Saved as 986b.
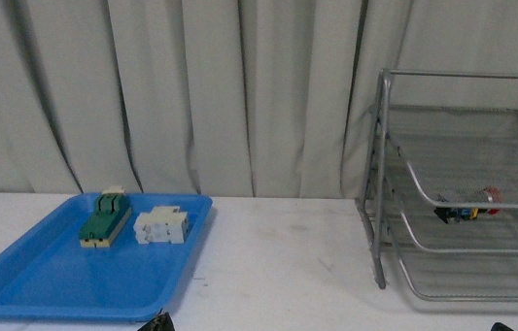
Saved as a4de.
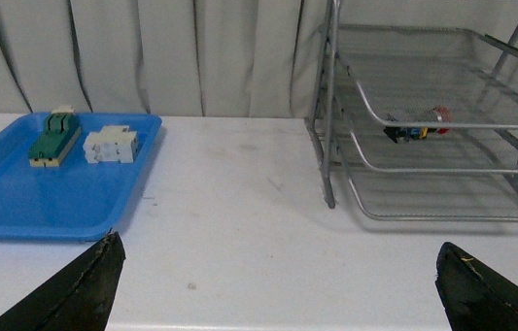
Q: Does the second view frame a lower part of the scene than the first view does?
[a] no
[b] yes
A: b
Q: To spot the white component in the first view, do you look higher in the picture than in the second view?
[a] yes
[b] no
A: b
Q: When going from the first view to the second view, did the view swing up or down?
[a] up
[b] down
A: b
